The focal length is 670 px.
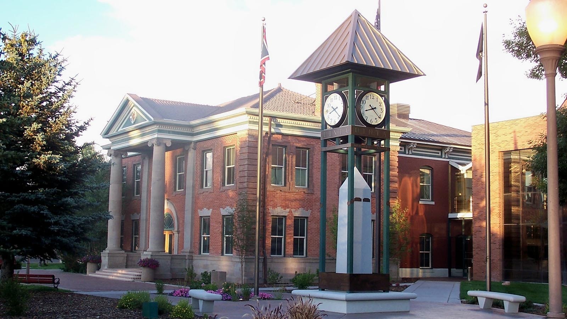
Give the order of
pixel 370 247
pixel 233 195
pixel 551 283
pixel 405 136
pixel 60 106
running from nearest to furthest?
pixel 551 283 → pixel 370 247 → pixel 60 106 → pixel 233 195 → pixel 405 136

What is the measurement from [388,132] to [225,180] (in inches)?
662

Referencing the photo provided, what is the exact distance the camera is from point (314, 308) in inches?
443

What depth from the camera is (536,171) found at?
19.7 m

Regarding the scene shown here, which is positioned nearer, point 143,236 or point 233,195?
point 233,195

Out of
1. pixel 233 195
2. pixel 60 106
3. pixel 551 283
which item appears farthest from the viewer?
pixel 233 195

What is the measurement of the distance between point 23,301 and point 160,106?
83.2 ft

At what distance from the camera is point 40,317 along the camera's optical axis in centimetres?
1510

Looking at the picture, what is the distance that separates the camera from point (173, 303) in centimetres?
1959

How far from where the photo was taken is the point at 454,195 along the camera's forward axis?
41812 millimetres

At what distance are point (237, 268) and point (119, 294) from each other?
8.51 meters

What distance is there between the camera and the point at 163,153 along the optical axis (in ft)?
118

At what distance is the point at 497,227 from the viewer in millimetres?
33812

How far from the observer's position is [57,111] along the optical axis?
2305cm

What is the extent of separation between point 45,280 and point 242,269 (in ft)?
32.7

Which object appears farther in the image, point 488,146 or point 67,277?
point 67,277

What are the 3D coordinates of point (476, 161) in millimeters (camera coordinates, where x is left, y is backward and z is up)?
(-10213, -35562, -103)

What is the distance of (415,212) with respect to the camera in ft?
133

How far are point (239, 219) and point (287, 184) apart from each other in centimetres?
374

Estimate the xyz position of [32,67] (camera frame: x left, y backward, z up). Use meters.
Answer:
(8.40, -22.47, 3.07)

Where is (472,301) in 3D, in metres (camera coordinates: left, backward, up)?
(-5.89, -20.86, -4.40)

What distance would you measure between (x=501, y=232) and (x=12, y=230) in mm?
23006

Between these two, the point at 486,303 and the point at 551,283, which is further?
the point at 486,303
